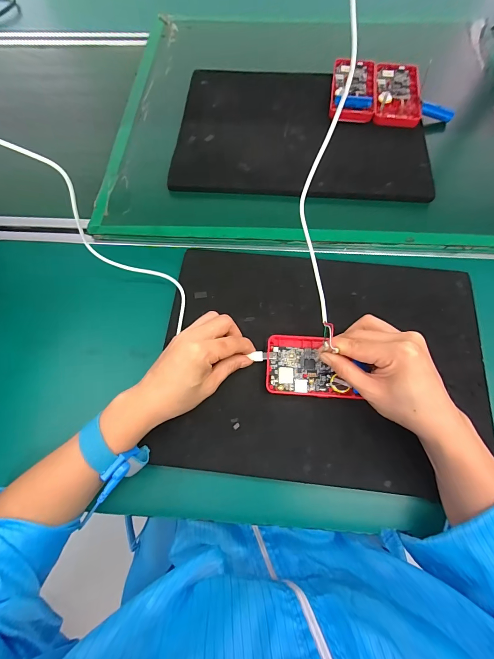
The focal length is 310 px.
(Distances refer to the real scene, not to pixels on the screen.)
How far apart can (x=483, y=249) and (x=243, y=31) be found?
0.560 m

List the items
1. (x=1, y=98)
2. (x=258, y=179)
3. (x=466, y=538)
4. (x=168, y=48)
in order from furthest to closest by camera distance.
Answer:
(x=168, y=48)
(x=1, y=98)
(x=258, y=179)
(x=466, y=538)

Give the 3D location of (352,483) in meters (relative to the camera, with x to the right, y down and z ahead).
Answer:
(0.101, 0.148, 0.293)

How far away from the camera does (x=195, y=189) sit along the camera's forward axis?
411 millimetres

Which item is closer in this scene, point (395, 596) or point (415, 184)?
point (395, 596)

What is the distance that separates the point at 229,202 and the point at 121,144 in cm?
19.0

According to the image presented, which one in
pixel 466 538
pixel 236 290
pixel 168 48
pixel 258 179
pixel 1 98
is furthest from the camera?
pixel 168 48

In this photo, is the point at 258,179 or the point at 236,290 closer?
the point at 236,290

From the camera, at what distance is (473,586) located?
0.782 feet

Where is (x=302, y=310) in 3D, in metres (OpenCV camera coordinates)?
(0.063, -0.022, 0.350)

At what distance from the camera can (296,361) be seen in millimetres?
326

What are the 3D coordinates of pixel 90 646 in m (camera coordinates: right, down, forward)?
(-0.091, 0.184, 0.178)

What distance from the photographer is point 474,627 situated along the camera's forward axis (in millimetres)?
213

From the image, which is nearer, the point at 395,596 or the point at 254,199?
the point at 395,596

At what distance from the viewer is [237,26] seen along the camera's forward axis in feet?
1.825

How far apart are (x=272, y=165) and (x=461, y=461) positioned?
1.277 ft

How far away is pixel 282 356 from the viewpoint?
32.8cm

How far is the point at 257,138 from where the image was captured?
16.85 inches

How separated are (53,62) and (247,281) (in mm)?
602

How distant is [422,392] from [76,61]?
0.821 metres

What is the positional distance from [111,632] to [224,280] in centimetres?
31.3

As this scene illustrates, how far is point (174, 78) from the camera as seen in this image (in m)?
0.507

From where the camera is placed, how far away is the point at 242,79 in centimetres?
47.9
